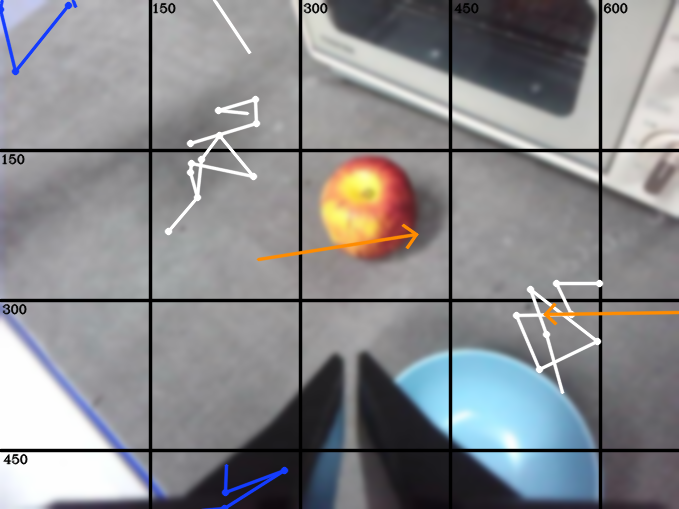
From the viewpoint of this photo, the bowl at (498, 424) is 30.4cm away.
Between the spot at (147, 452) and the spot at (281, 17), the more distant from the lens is the spot at (281, 17).
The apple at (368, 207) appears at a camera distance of 33.7cm.
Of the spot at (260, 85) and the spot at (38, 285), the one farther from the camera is the spot at (260, 85).
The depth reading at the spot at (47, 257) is 45.2cm.
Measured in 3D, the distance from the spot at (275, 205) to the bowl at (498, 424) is 25.5cm.
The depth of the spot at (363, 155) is 43.8cm.
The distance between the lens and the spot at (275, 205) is 43.0cm.
